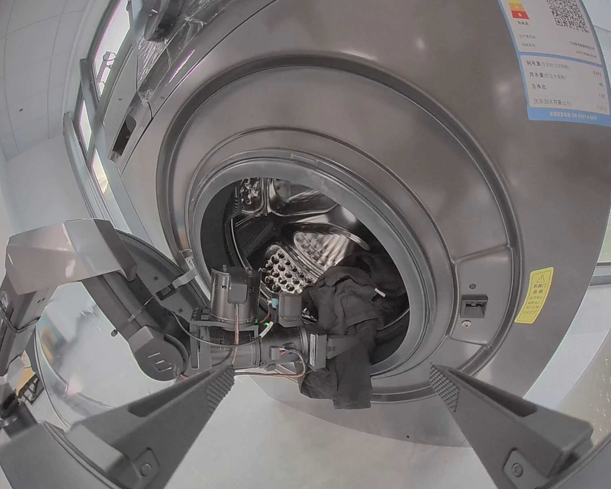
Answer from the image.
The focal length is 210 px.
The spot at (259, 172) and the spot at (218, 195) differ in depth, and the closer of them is the spot at (259, 172).
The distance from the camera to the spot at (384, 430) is 331 millimetres.
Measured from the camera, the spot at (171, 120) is 182 millimetres away.
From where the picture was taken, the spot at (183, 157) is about 207 millimetres away.
